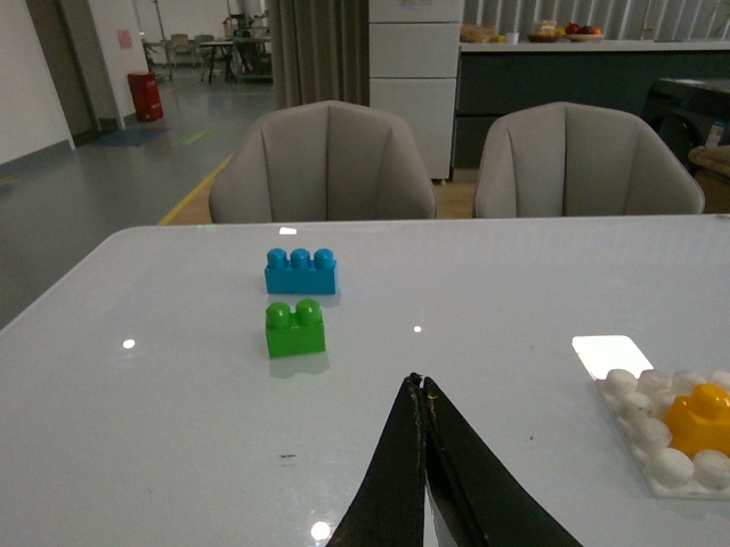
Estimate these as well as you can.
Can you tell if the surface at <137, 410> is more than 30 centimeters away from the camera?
yes
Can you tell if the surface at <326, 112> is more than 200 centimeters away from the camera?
no
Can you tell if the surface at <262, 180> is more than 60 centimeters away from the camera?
yes
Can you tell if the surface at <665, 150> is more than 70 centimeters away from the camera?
yes
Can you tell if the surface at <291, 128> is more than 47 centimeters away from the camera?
yes
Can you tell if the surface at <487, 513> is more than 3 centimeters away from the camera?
yes
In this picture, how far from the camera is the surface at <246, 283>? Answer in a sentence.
It's about 66.5 centimeters away.
